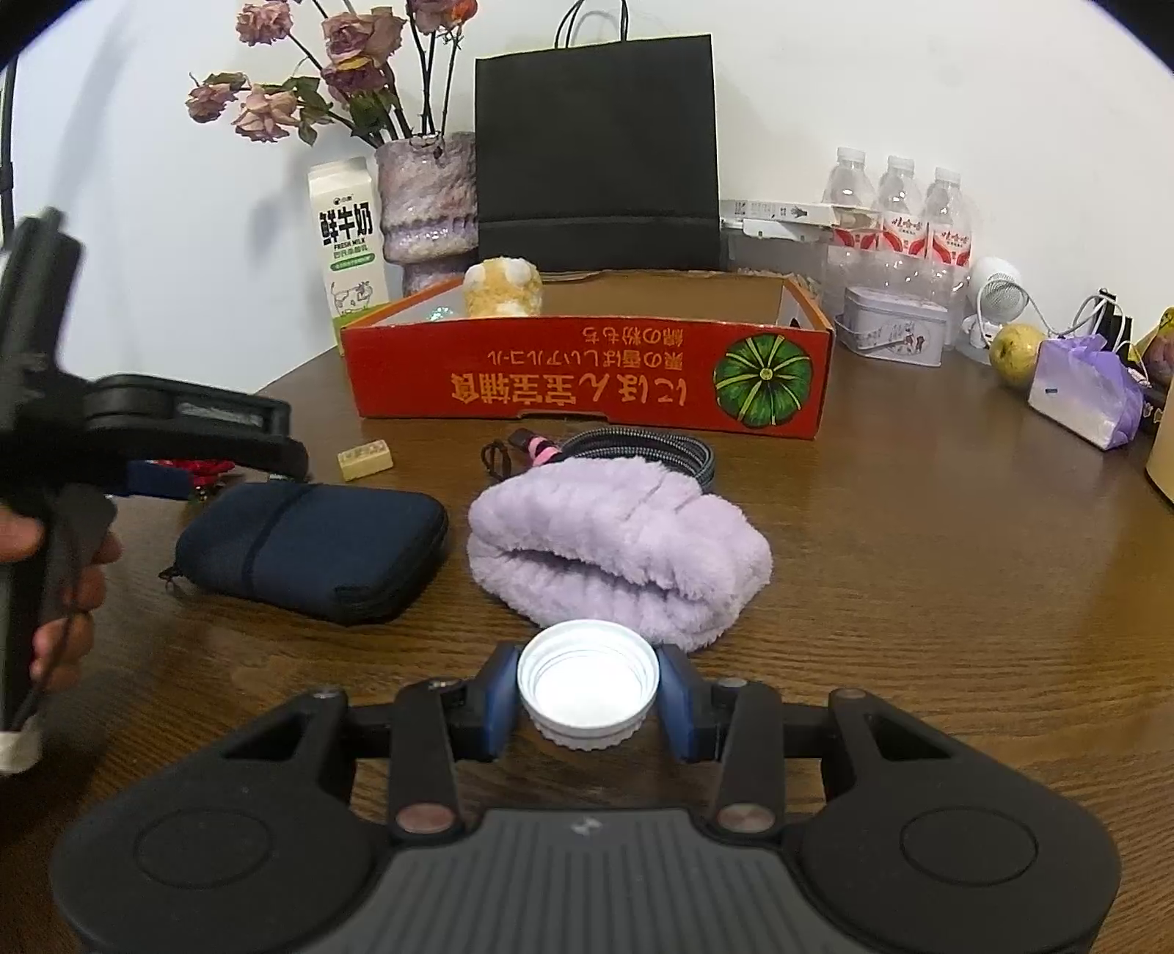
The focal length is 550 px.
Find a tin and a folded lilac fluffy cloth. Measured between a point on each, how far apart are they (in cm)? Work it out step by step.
Tin: pixel (892, 335), depth ≈ 45.0 cm
Folded lilac fluffy cloth: pixel (624, 551), depth ≈ 16.1 cm
Offset in the image plane ≈ 34.8 cm
Depth offset = 45.0 - 16.1 = 28.9 cm
Distance = √(offset in the image plane² + depth offset²) = √(34.8² + 28.9²) = 45.2 cm
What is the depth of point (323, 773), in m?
0.07
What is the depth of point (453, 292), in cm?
48.1
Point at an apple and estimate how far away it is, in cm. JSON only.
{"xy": [1017, 353], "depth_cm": 38.6}
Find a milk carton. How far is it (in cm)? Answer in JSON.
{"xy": [349, 243], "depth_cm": 49.3}
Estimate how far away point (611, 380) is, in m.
0.32
